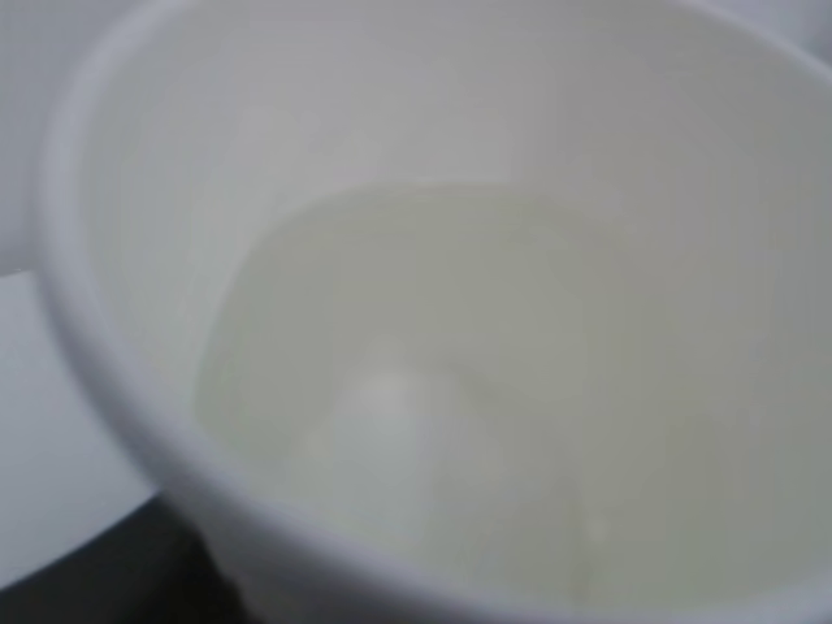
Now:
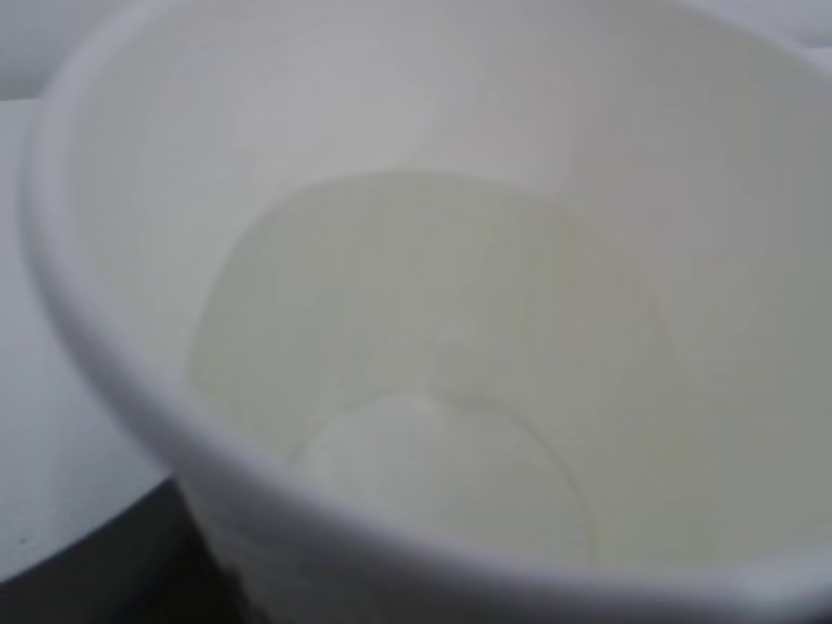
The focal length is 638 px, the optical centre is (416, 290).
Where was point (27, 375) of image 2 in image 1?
out of view
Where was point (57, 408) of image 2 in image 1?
out of view
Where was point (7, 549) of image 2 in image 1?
out of view
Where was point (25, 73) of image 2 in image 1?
out of view
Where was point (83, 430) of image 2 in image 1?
out of view
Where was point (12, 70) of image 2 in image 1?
out of view
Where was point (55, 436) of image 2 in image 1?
out of view
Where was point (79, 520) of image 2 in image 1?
out of view
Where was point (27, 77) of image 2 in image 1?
out of view
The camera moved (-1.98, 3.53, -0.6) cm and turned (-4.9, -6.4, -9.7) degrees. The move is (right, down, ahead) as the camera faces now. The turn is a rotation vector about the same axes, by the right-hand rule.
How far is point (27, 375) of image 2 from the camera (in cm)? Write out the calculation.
Same point in image 1: out of view, so can't triangulate
Estimated depth ≈ 17.3 cm
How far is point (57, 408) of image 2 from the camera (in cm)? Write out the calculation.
Same point in image 1: out of view, so can't triangulate
Estimated depth ≈ 16.7 cm
